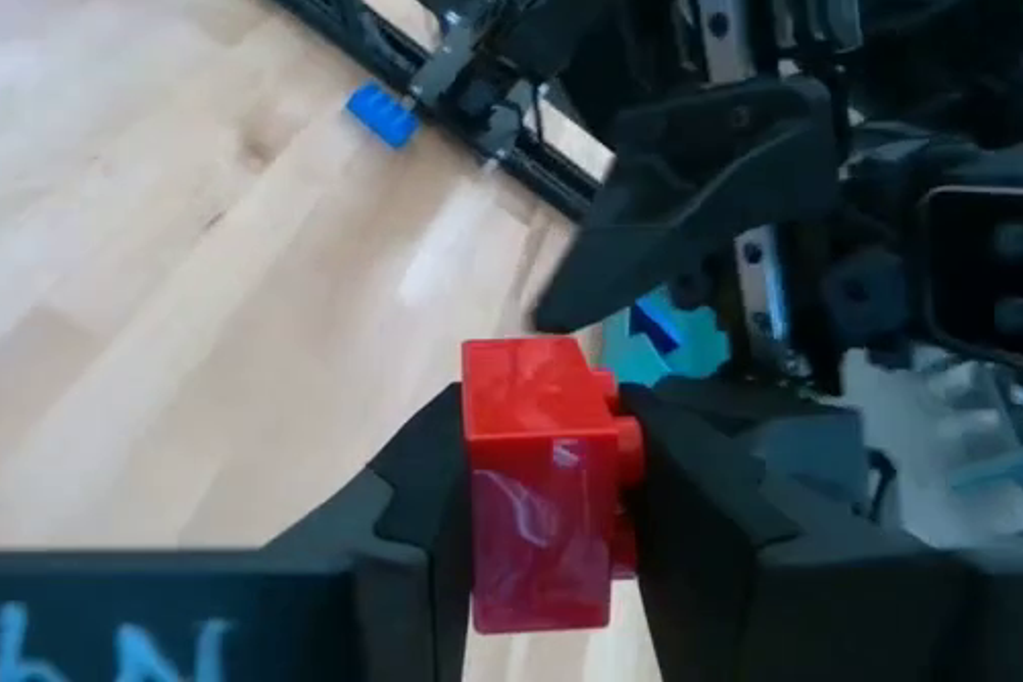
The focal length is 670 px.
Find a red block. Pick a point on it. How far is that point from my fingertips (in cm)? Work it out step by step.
Where the fingertips would meet: pixel (534, 422), depth ≈ 10.9 cm
Red block: pixel (533, 466), depth ≈ 8.8 cm
Ahead = object depth − fingertip depth = 8.8 − 10.9 = -2.1 cm
Right of the fingertips ≈ -0.2 cm
Down from the fingertips ≈ 0.2 cm
Total distance = √(ahead² + right² + down²) = √((-2.1)² + (-0.2)² + 0.2²) = 2.1 cm
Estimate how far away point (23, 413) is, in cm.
35.6
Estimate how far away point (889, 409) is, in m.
2.975
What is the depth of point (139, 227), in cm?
45.3
